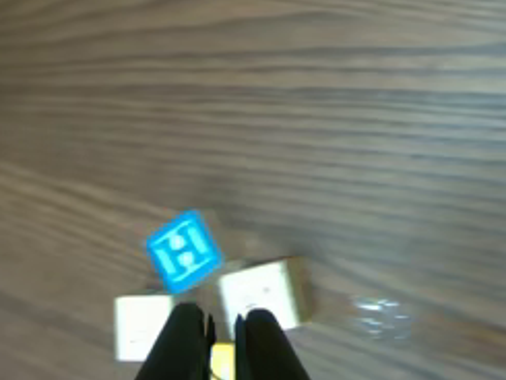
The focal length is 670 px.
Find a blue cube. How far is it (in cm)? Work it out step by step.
Position in the image: (184, 250)
Opposite edges: (170, 224), (198, 281)
Size in pixels = sqrt((198 - 170)**2 + (281 - 224)**2) = 64 px
Real size ~ 3.0 cm
Distance = focal length * real size / size in pixels = 670 * 3.0 / 64 = 31.4 cm
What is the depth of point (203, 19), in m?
0.37
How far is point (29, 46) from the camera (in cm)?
41.0
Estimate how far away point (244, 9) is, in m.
0.36
